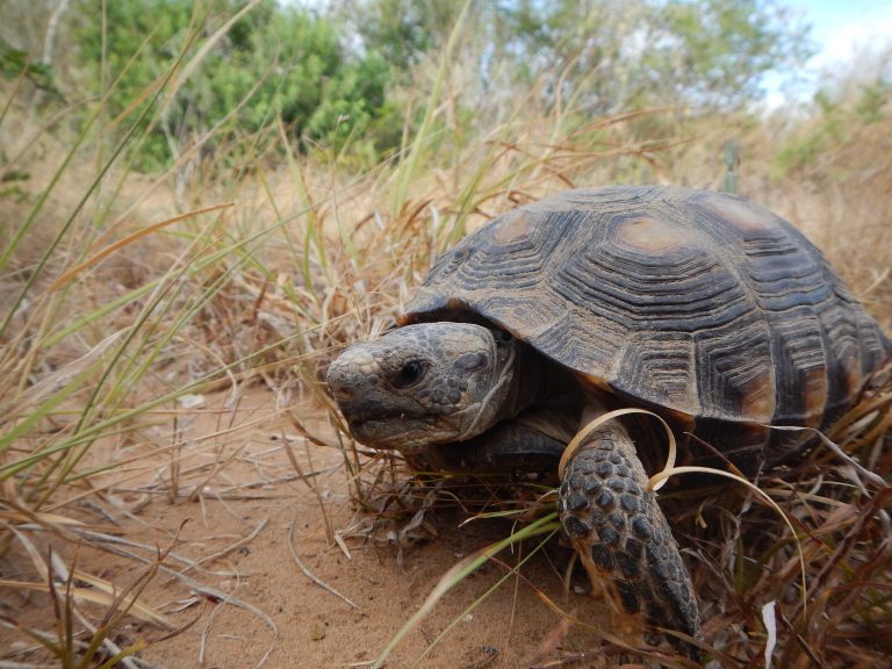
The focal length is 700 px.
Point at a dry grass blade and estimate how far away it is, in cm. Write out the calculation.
Pixel: (130, 239)
Opposite edges: (49, 288), (230, 202)
Span in pixels = √((230 − 49)² + (288 − 202)²) = 200 px
Actual span ≈ 7.0 cm
Distance from the camera = focal length × actual span ÷ span in pixels = 700 × 7.0 ÷ 200 = 24.5 cm
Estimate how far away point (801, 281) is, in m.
0.31
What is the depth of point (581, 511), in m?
0.23
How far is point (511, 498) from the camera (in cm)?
29.8
